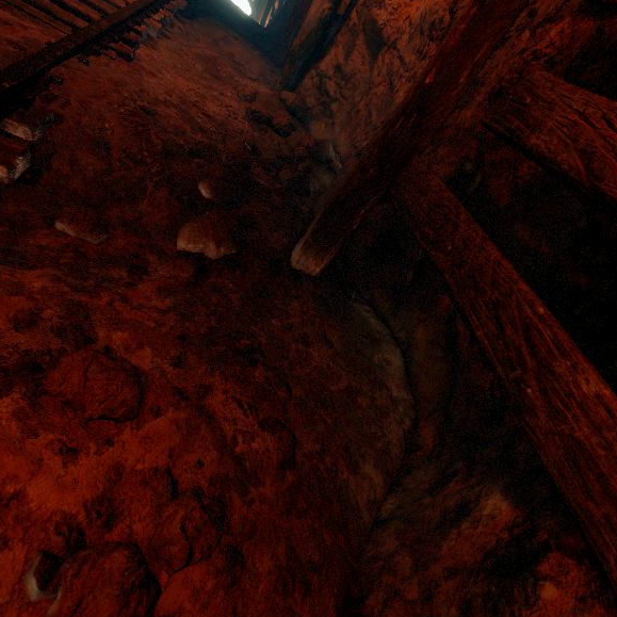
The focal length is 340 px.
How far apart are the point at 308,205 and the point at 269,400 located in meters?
2.32

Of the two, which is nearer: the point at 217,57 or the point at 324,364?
the point at 324,364

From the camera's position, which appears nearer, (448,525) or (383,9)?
(448,525)

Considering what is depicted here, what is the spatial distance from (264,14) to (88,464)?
53.3 ft

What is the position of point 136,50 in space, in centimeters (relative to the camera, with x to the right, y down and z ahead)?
(-170, -256, 331)

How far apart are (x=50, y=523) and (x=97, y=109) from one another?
2.22 meters

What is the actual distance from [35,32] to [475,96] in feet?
9.62

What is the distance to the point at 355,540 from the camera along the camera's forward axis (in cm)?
137

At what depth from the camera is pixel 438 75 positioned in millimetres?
1589

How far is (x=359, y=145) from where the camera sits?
12.6 ft

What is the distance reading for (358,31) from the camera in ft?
13.5

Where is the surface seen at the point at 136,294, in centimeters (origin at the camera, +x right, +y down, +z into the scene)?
(-80, -7, 159)

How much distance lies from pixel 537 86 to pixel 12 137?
2434 millimetres

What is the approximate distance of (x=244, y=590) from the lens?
1095mm

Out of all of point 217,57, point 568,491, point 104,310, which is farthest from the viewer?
point 217,57

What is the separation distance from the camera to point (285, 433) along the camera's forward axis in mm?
1493

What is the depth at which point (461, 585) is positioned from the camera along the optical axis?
3.37ft

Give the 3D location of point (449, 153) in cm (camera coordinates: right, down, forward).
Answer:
(97, -106, 231)

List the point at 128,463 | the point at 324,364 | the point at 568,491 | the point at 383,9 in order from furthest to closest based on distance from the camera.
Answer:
1. the point at 383,9
2. the point at 324,364
3. the point at 128,463
4. the point at 568,491

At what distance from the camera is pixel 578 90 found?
1.15 metres

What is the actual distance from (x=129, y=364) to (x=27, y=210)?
3.57ft

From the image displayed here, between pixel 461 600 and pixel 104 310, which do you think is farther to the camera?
pixel 104 310

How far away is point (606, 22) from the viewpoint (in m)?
1.45
